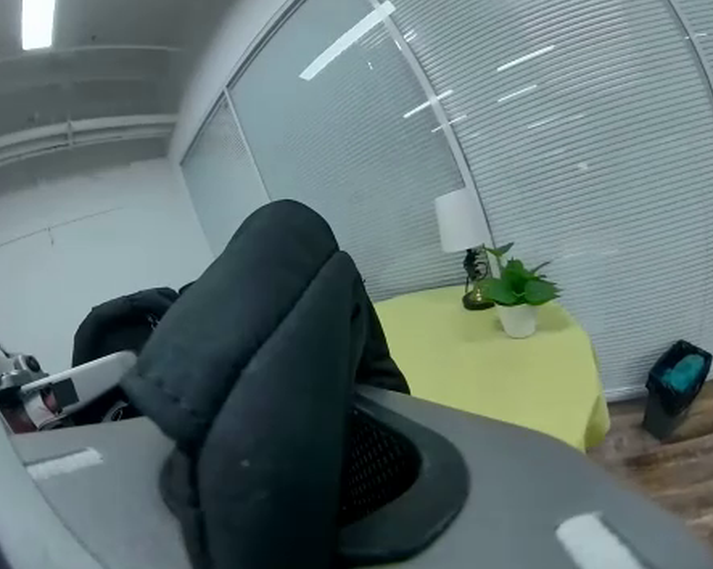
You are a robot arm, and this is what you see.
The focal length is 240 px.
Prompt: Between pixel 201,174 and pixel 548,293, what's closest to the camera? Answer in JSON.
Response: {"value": "pixel 548,293"}

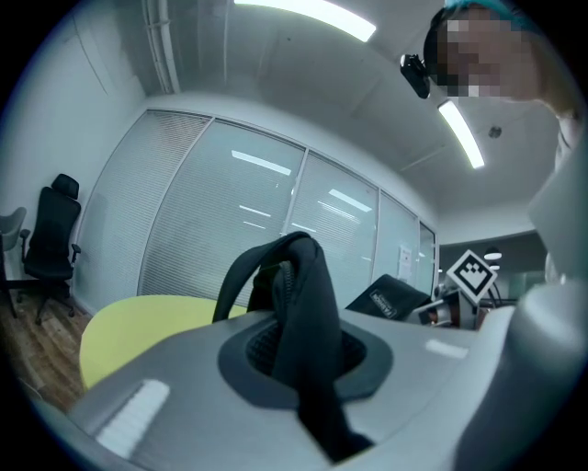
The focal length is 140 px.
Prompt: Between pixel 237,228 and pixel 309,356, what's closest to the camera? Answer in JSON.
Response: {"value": "pixel 309,356"}

